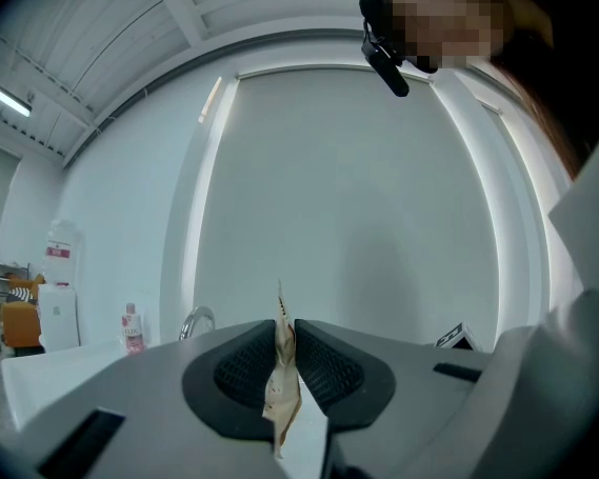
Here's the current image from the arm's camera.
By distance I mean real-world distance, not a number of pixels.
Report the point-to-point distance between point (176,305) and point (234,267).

30.3 cm

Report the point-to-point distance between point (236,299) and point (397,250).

68.1 cm

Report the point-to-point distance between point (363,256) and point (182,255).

74.8 cm

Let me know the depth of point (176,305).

51.7 cm

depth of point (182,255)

57.4 cm

